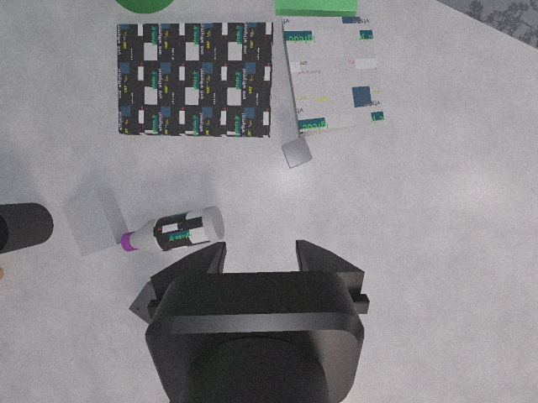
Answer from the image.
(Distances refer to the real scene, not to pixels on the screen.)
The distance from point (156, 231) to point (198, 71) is 0.253 meters.
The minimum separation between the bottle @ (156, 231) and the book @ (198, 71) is 0.112 meters.
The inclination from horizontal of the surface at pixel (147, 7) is 88 degrees.
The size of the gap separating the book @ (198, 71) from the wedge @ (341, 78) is 0.014 meters.
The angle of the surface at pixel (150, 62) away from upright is 90 degrees.
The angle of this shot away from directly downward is 6 degrees.
